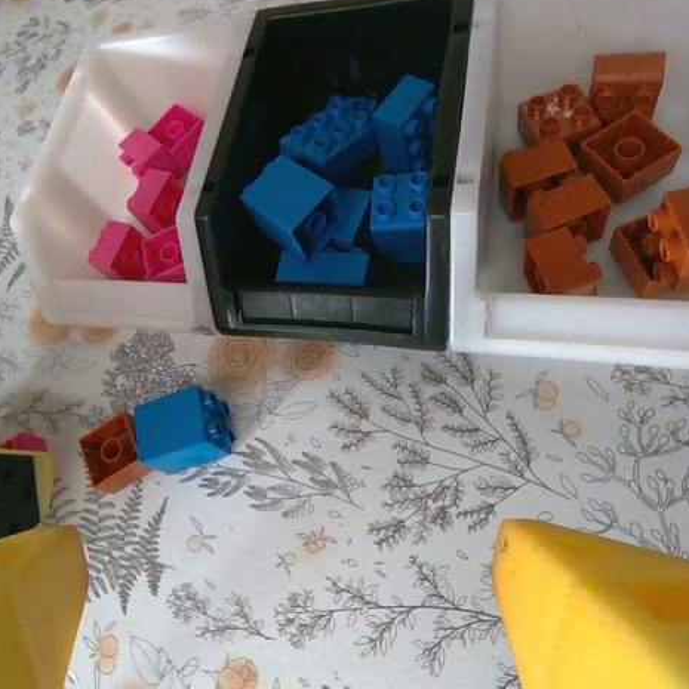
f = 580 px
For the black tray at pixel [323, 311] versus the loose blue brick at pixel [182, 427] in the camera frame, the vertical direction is up.
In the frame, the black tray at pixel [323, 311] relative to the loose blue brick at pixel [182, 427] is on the right.
